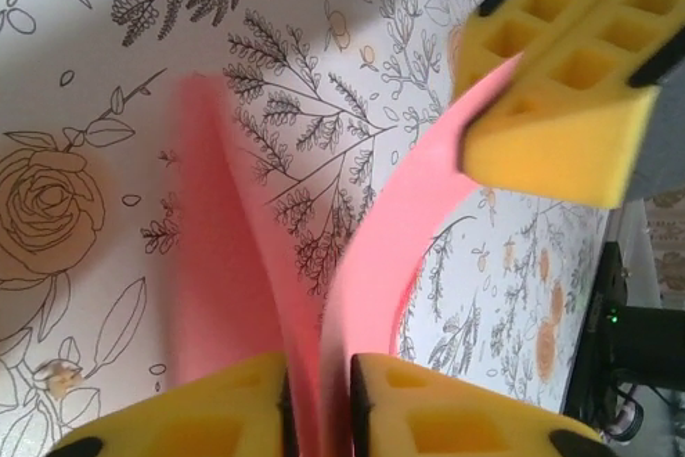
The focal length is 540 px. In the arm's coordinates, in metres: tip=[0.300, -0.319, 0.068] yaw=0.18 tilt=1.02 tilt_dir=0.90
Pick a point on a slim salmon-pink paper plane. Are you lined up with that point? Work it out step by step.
Slim salmon-pink paper plane: at (242, 306)
Going straight down, the gripper lands at: (326, 376)
Offset right in the image ≈ 0.028 m, after correcting for the viewing angle (in raw pixels, the point is left of the landing spot)
Offset up in the image ≈ 0.007 m
Image right, in the arm's axes = (cos(yaw), sin(yaw)) = (cos(0.18), sin(0.18)) = (0.984, 0.179)
Image up, in the arm's axes = (-sin(yaw), cos(yaw)) = (-0.179, 0.984)
Move = offset right × image right + offset up × image up = 0.028 × (0.984, 0.179) + 0.007 × (-0.179, 0.984) = (0.026, 0.012) m
New position = tip + move = (0.300, -0.319) + (0.026, 0.012) = (0.326, -0.307) m
Length of the move = √(0.026² + 0.012²) = 0.029 m
Lined up (within 0.02 m)? 0.029 ≥ 0.02, so no
